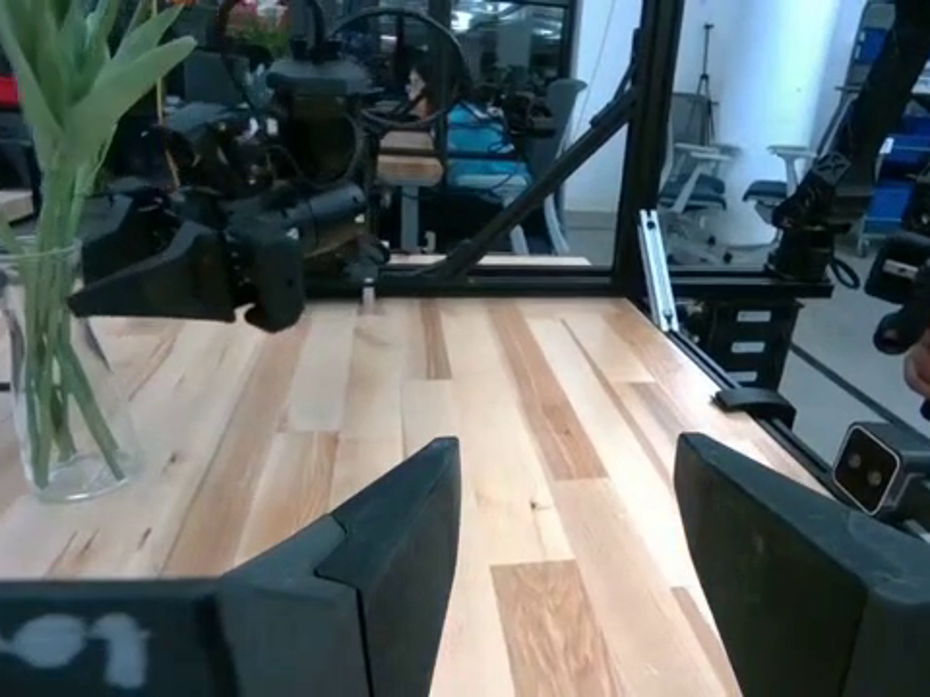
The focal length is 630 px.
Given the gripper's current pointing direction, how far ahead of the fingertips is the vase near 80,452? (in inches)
~8.7 inches
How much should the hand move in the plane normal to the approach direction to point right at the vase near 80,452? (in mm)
left: 264 millimetres / down: 120 millimetres
